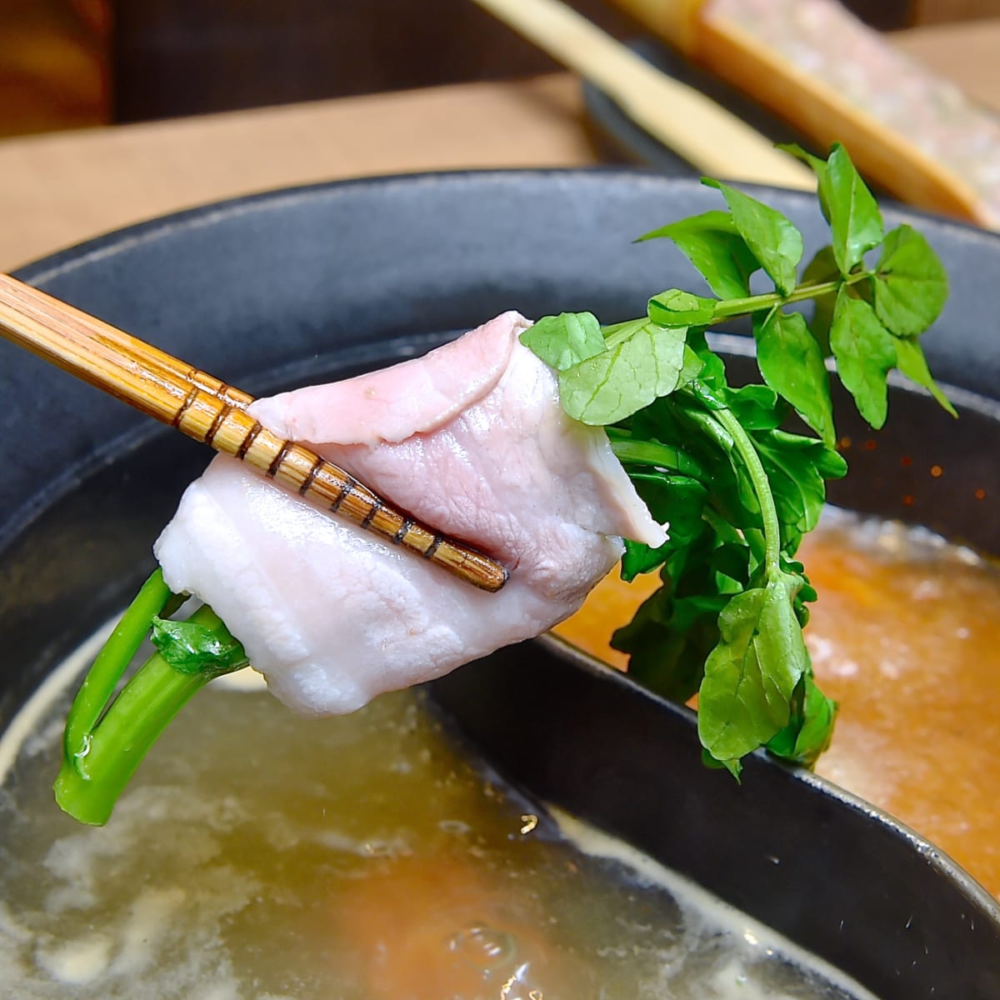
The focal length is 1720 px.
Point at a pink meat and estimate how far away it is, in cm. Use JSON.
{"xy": [432, 469], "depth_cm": 22.0}
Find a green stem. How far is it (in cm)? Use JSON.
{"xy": [124, 714], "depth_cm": 22.1}
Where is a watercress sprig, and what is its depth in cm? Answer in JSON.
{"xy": [667, 464], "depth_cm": 22.5}
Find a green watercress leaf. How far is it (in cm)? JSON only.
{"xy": [752, 670], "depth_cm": 21.8}
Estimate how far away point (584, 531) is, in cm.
22.5
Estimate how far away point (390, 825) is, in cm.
27.2
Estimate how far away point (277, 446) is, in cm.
21.6
